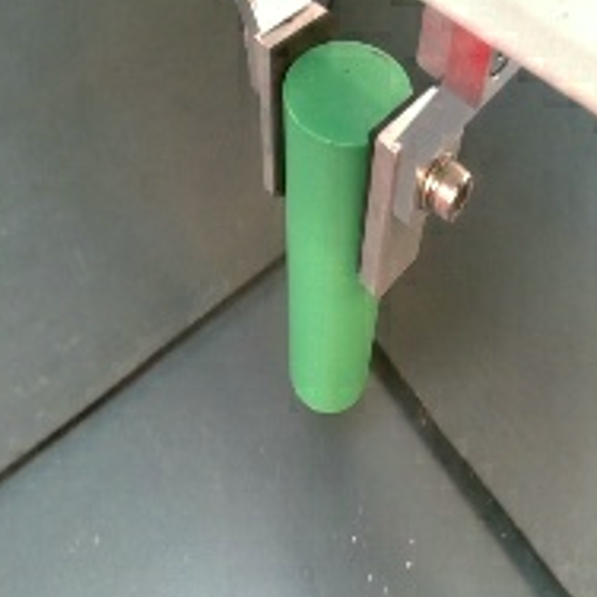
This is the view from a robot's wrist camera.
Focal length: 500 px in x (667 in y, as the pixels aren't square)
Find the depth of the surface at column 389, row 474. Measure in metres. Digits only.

0.23

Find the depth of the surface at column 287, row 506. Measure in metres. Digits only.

0.22

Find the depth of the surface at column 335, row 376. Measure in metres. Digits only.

0.19

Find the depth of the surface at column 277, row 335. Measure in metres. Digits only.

0.26

